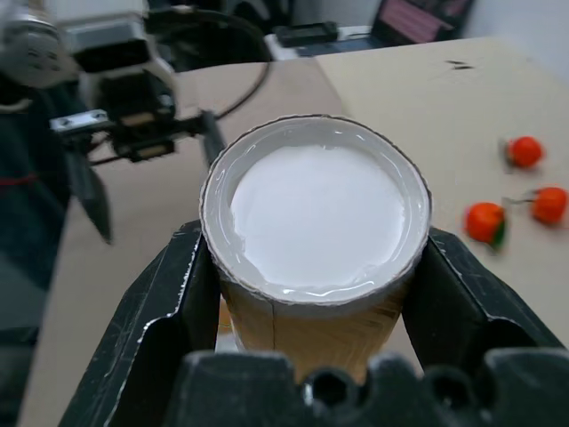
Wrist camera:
[request] please estimate depth for the spot at (68, 28)
A rough figure will do. Use a full sentence.
[reply] The spot at (68, 28) appears at a camera distance of 18 centimetres.
[request] What depth would a depth sensor at the camera report for the spot at (538, 161)? A rough figure will do. Use a full sentence.
[reply] The spot at (538, 161) has a depth from the camera of 46 centimetres.
[request] At what distance from the camera does the spot at (182, 318) appear? A rough figure will do. Use a full sentence.
[reply] The spot at (182, 318) sits 6 centimetres from the camera.
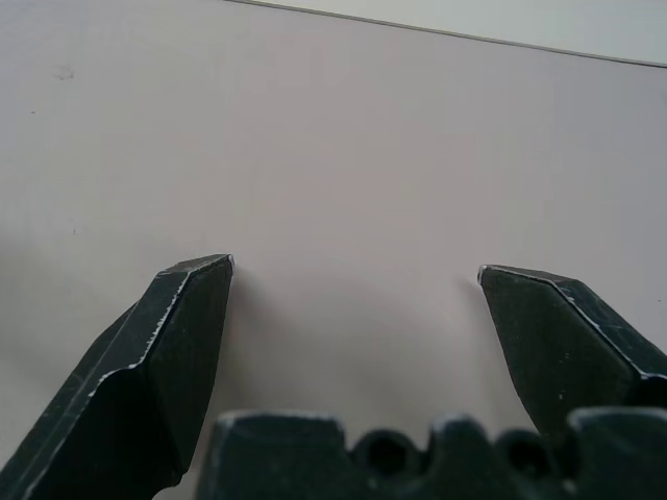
[request] please estimate depth for the spot at (162, 450)
A rough figure will do. Use a full sentence.
[reply] The spot at (162, 450) appears at a camera distance of 6 centimetres.
[request] What depth would a depth sensor at the camera report for the spot at (56, 82)? A rough figure will do. Use a full sentence.
[reply] The spot at (56, 82) has a depth from the camera of 14 centimetres.
[request] At what distance from the camera does the spot at (243, 274) appear? A rough figure will do. Use a full sentence.
[reply] The spot at (243, 274) sits 11 centimetres from the camera.
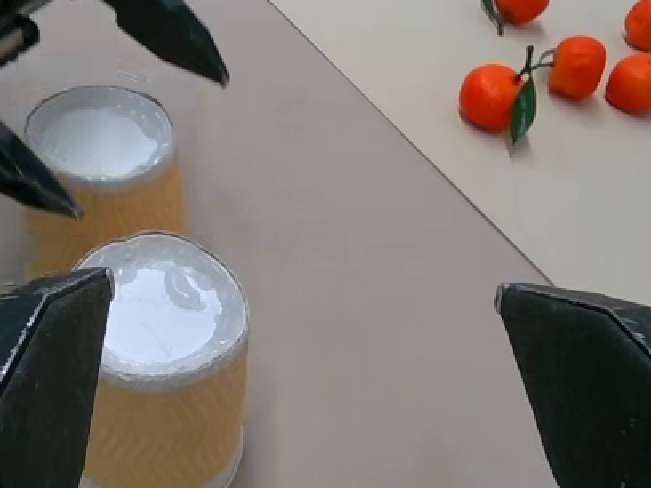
[request] please estimate depth for the spot at (347, 376)
A rough figure will do. Use a full sentence.
[reply] The spot at (347, 376) appears at a camera distance of 27 centimetres.
[request] What depth would a depth sensor at the camera report for the spot at (111, 288)? A rough figure will do. Use a full sentence.
[reply] The spot at (111, 288) has a depth from the camera of 11 centimetres.
[request] At what distance from the camera does the spot at (267, 279) appear? A rough figure will do. Use a full sentence.
[reply] The spot at (267, 279) sits 30 centimetres from the camera.
